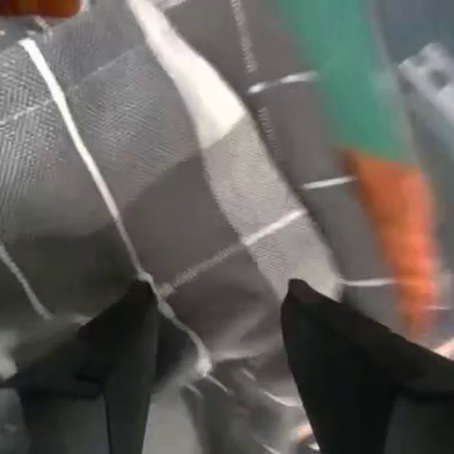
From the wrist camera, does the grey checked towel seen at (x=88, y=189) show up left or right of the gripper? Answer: left
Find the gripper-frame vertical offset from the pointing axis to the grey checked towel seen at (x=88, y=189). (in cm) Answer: up 3.1 cm
